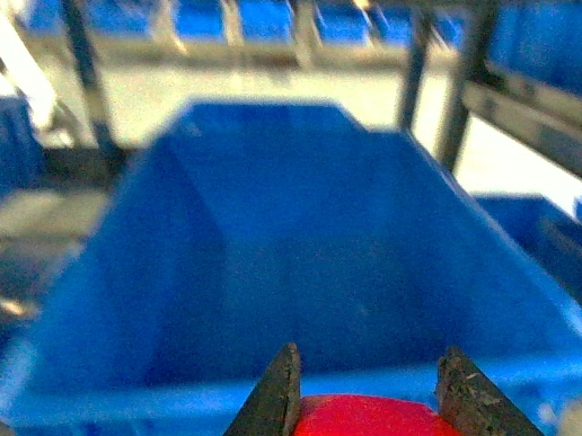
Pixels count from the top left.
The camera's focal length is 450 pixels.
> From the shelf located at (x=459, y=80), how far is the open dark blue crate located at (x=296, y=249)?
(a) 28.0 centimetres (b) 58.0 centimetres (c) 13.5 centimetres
b
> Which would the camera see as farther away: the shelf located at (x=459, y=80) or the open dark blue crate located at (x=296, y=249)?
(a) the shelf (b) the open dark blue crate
a
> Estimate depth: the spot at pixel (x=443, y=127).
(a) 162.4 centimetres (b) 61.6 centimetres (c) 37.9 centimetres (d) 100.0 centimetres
d
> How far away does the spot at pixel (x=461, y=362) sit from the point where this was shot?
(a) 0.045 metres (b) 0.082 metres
b
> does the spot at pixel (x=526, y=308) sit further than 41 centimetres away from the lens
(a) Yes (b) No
b
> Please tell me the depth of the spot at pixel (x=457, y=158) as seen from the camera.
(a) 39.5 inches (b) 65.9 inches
a
